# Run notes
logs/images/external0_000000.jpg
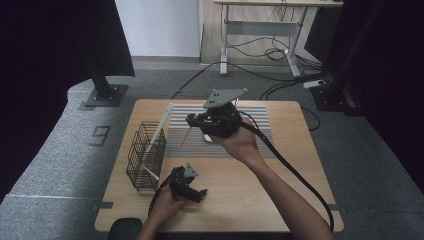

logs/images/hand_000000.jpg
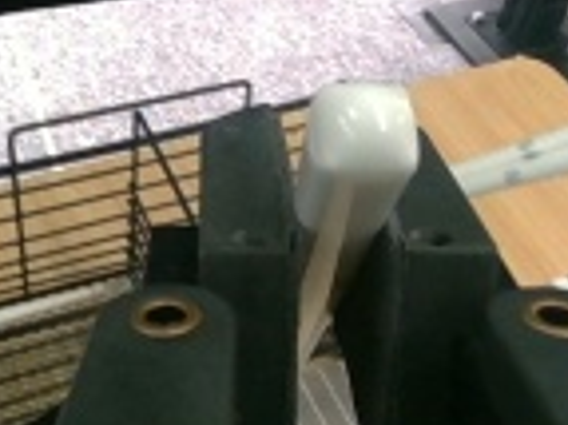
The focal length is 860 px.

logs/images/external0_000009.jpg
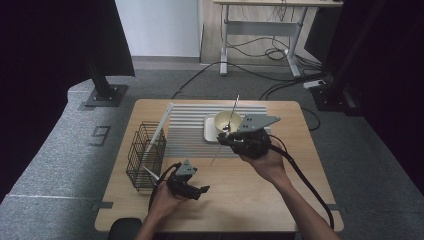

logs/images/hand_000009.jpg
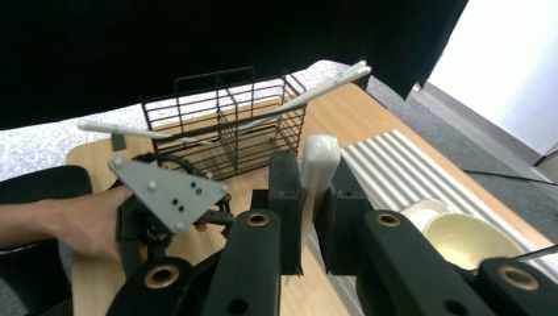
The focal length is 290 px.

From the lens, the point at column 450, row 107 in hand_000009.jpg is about 5.7 feet away.
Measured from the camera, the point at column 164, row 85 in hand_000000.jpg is 5.1 feet away.
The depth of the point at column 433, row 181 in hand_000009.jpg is 1.6 feet.
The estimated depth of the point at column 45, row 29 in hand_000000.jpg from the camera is 5.2 feet.
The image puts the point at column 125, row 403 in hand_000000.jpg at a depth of 0.2 feet.
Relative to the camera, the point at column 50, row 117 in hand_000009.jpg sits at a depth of 3.8 feet.
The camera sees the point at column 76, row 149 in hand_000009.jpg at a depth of 1.5 feet.
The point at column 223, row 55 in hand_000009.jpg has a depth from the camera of 4.2 feet.
